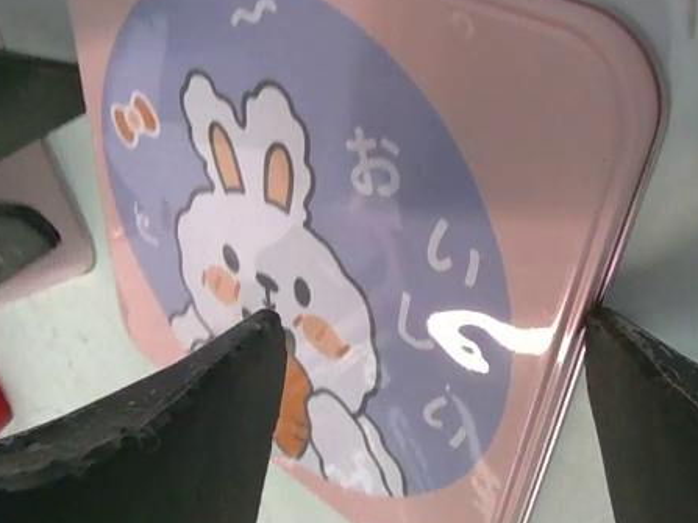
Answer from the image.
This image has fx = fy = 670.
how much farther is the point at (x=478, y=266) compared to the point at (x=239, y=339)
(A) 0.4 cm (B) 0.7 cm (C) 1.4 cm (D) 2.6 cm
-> (D) 2.6 cm
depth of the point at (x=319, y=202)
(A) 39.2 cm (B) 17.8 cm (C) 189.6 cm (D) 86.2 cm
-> (B) 17.8 cm
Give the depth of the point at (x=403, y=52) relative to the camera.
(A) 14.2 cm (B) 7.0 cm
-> (A) 14.2 cm
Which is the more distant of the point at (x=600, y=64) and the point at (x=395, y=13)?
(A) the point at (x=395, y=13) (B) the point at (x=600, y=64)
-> (A) the point at (x=395, y=13)
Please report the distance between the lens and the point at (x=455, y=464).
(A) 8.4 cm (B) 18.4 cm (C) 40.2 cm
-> (B) 18.4 cm
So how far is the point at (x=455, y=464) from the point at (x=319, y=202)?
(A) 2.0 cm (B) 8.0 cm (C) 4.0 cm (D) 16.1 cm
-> (B) 8.0 cm
